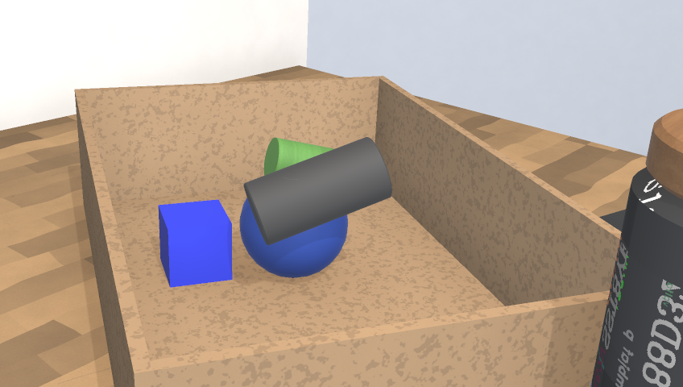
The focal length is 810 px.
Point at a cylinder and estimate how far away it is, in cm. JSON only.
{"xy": [318, 189], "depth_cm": 37.4}
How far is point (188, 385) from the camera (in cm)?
23.5
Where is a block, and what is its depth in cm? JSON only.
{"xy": [195, 243], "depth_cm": 41.3}
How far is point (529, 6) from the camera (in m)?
2.953
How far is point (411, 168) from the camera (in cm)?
51.0
